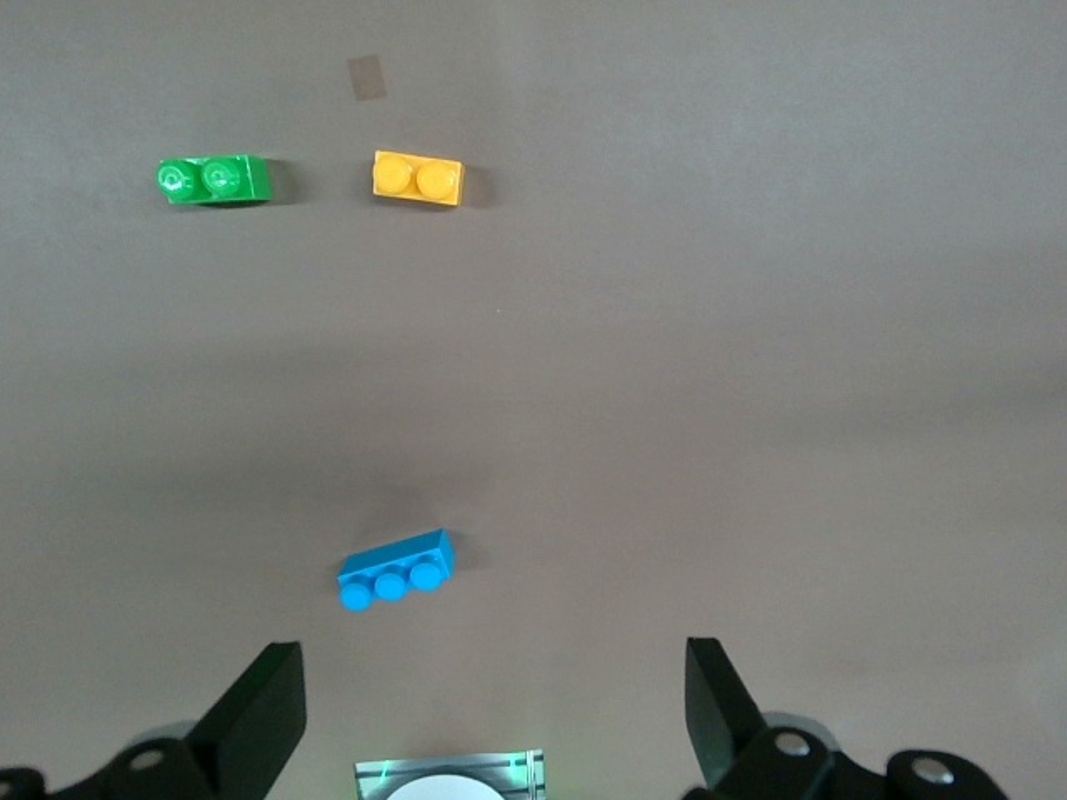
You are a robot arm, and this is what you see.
- If a sheet were pulled sideways across the picture so it covered the blue three-stud brick at <394, 569> before the green two-stud brick at <210, 179>, which side would it come from, left or right?
a) right
b) left
- a
- In a horizontally flipped copy of this photo, which side of the green two-stud brick at <210, 179> would the yellow block at <417, 177> be on: right or left?
a) right
b) left
- b
- Using screen coordinates where y increases downward, is the dy needed to move a cursor from the yellow block at <417, 177> to the blue three-stud brick at <394, 569> positive or negative?
a) negative
b) positive
- b
